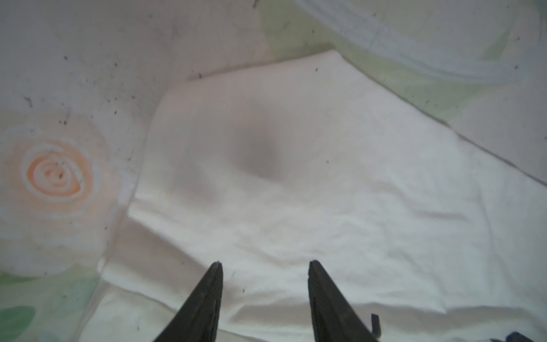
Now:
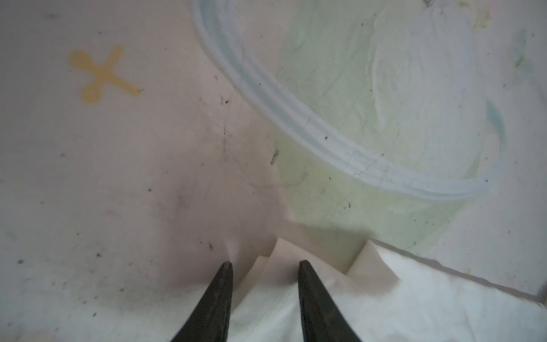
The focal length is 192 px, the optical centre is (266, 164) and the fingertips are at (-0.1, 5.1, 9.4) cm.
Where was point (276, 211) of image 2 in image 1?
[258, 55]
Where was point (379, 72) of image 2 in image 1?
out of view
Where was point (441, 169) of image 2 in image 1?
[450, 43]
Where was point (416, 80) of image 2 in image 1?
out of view
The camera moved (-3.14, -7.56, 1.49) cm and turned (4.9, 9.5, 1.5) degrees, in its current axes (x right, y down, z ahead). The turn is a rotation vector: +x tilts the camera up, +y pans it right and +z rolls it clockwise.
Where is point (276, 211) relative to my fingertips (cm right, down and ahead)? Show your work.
Same point in image 1: (258, 55)
Lens distortion: small, but non-square pixels can throw off triangulation
Depth by eye ≈ 10.5 cm
Right of the camera ≈ 0.5 cm
Down from the camera ≈ 2.4 cm
Offset = (right, down, depth) - fingertips = (0.5, 2.4, 10.5) - (-0.1, 5.1, 9.4) = (0.6, -2.7, 1.1) cm
If I closed now, would that point be between the fingertips? no
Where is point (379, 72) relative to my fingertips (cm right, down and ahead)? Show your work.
Same point in image 1: out of view, so can't triangulate
Depth by eye ≈ 12.1 cm
Right of the camera ≈ 7.1 cm
Down from the camera ≈ -5.4 cm
Offset = (right, down, depth) - fingertips = (7.1, -5.4, 12.1) - (-0.1, 5.1, 9.4) = (7.2, -10.5, 2.7) cm
If I closed now, would that point be between the fingertips? no
